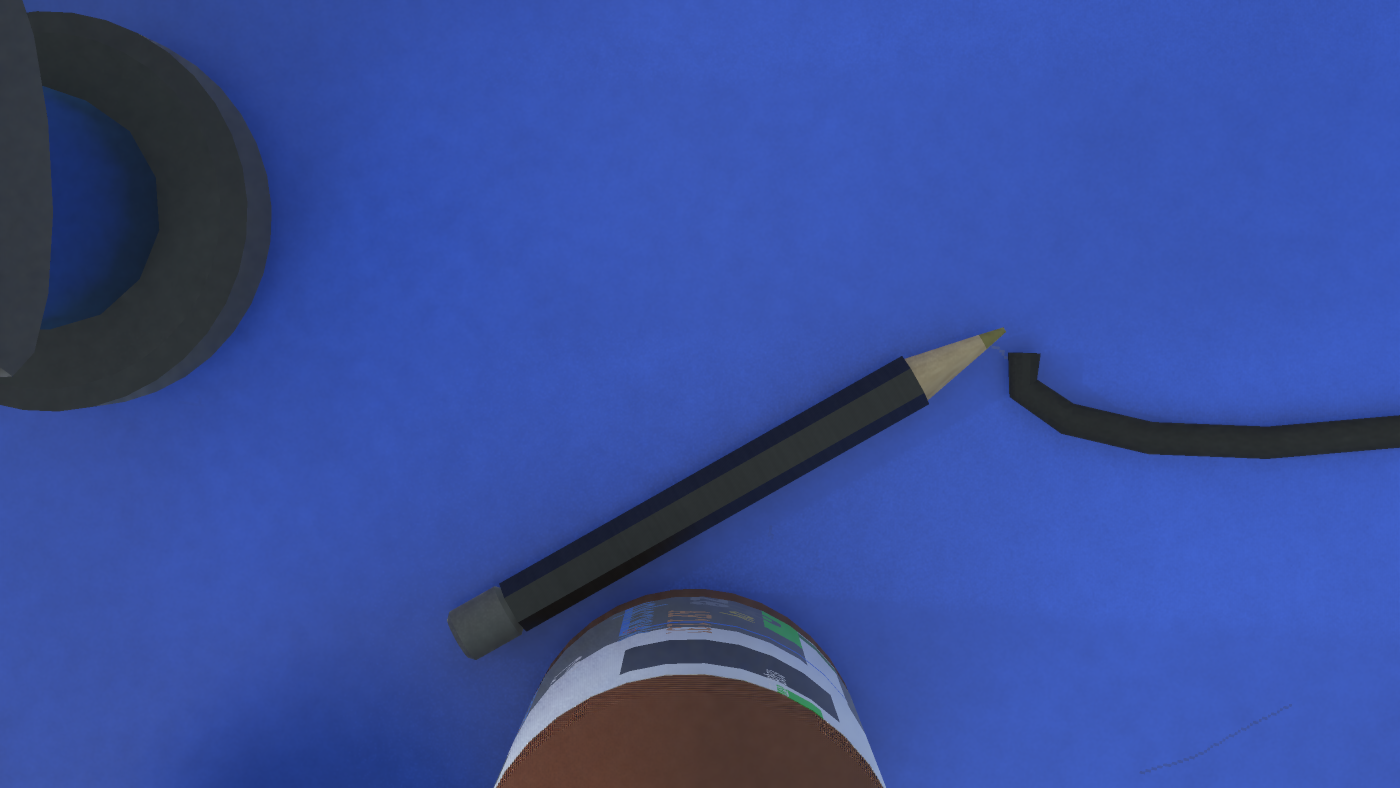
Query: Estimate the camera's range to the surface at (x=209, y=299). Use a full sentence.
Result: From the viewpoint of this photo, the surface at (x=209, y=299) is 47.6 centimeters away.
Query: What's the z-distance of the surface at (x=230, y=280) from the camera? Use a full sentence.
Result: In this image, the depth of the surface at (x=230, y=280) is roughly 47.8 centimeters.
Query: Distance between the pencil seen at (x=709, y=496) and the surface at (x=526, y=592) please
Use a full sentence.
Result: The Euclidean distance from the pencil seen at (x=709, y=496) to the surface at (x=526, y=592) measures 3.8 centimeters.
Query: Does the gap between the lens and the pencil seen at (x=709, y=496) exceed 23 centimeters? Write 1 for yes and 0 for no.
Result: 1
Query: The surface at (x=209, y=299) is how far from the surface at (x=118, y=388)? Use a full sentence.
Result: Taking depth into account, the surface at (x=118, y=388) and the surface at (x=209, y=299) are 2.2 centimeters apart.
Query: is the surface at (x=870, y=226) further away than 35 centimeters from cam
Write 1 for yes and 0 for no.
Result: 1
Query: How far is it from the surface at (x=870, y=226) over to the surface at (x=1390, y=428)? Use a full sentence.
Result: The estimated distance from the surface at (x=1390, y=428) to the surface at (x=870, y=226) is 10.2 centimeters.
Query: Distance of the surface at (x=526, y=592) from the lens? Use a full sentence.
Result: Measured from the camera, the surface at (x=526, y=592) is 50.2 centimeters away.
